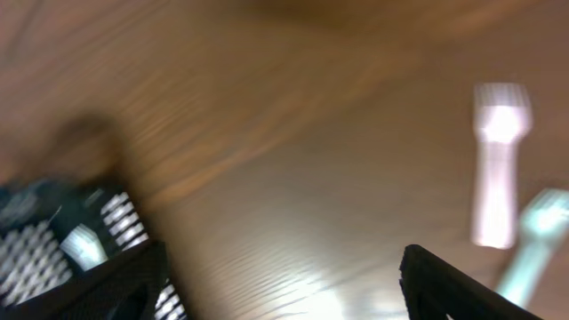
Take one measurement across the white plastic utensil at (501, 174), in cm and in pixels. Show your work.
True size ≈ 16.2 cm
Edges: (500, 248), (503, 84)
Size in the image = √((503 − 500)² + (248 − 84)²) = 164 px
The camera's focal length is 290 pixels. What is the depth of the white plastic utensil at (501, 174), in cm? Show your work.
Depth = focal length × true size ÷ size in the image = 290 × 16.2 ÷ 164 = 28.6 cm
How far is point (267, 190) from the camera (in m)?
0.31
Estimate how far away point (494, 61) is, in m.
0.27
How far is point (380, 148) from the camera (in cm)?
29.2
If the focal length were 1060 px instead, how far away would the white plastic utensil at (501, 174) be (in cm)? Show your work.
Depth = focal length × true size ÷ size in the image = 1060 × 16.2 ÷ 164 = 104.7 cm
